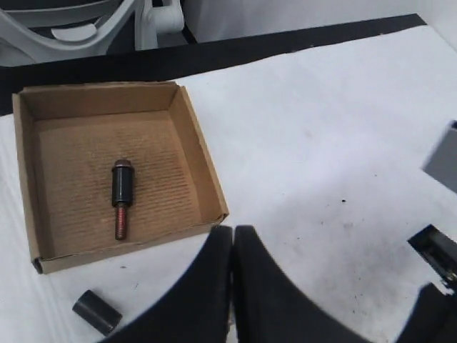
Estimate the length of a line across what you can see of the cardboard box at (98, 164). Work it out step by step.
Actual span ≈ 15.8 cm
Opposite edges: (21, 184), (203, 139)
Apparent span = √((203 - 21)² + (184 - 139)²) = 187 px
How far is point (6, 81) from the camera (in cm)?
36.5
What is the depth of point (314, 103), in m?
0.493
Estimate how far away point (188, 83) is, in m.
0.441
